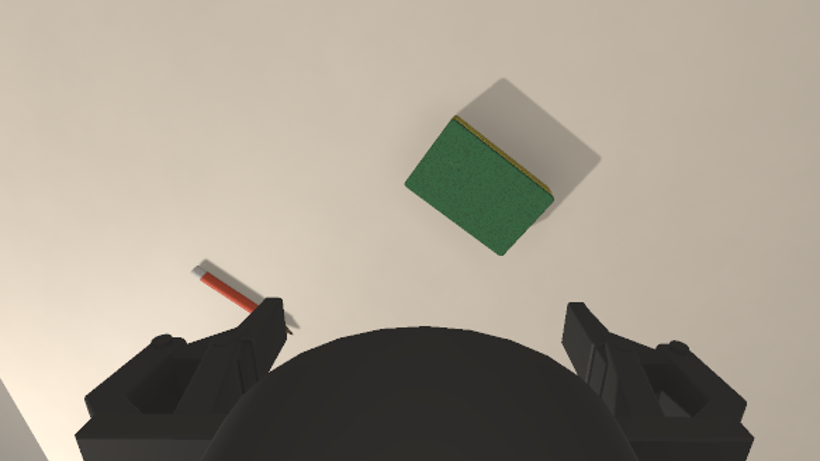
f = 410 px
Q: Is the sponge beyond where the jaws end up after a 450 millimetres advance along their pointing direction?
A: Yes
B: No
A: B: No
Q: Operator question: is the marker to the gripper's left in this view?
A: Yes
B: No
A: A: Yes
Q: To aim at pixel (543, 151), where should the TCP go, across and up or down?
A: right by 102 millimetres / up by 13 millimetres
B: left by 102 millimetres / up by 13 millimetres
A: A: right by 102 millimetres / up by 13 millimetres
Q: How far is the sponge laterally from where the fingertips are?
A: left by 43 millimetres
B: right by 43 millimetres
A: B: right by 43 millimetres
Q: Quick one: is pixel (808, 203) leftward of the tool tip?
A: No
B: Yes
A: A: No
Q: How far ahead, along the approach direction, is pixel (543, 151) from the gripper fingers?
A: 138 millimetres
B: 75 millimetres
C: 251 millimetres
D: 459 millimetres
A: C: 251 millimetres
